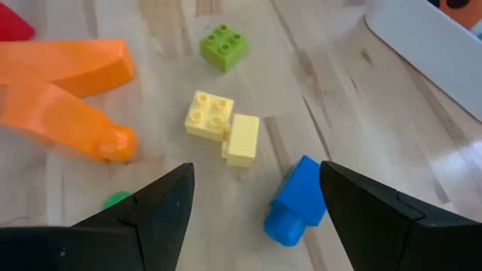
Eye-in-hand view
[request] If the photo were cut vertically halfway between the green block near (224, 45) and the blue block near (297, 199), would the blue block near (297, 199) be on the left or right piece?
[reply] Right.
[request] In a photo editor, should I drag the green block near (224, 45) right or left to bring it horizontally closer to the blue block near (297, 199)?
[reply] Right.
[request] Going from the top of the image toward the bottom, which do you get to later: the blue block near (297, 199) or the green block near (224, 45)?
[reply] The blue block.
